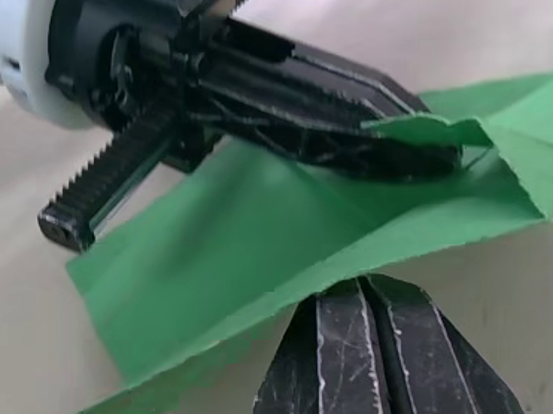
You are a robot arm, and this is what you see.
what is distance of point (413,349) to the camera
Approximately 7 centimetres.
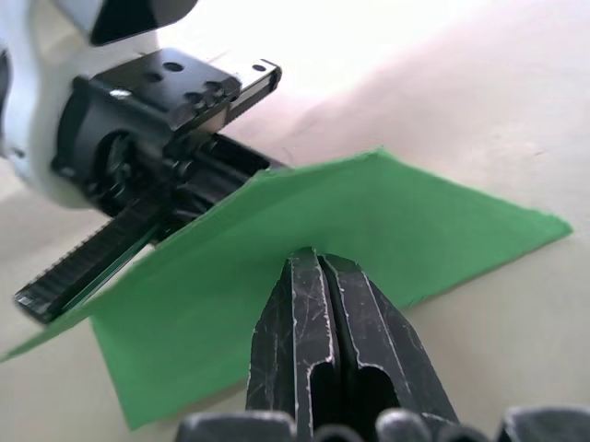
what is distance of point (108,263) to the camera
Approximately 10 centimetres.
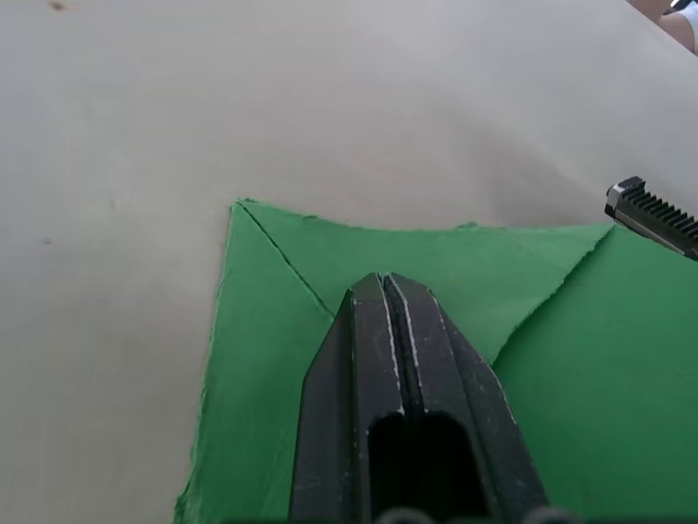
what is distance of point (464,366) to the camera
Approximately 6 centimetres.
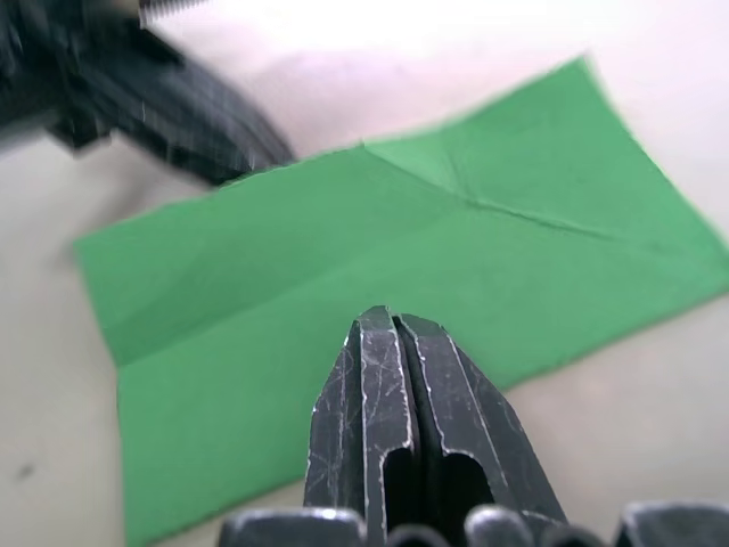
what is distance of point (198,320) to the camera
Approximately 12 centimetres.
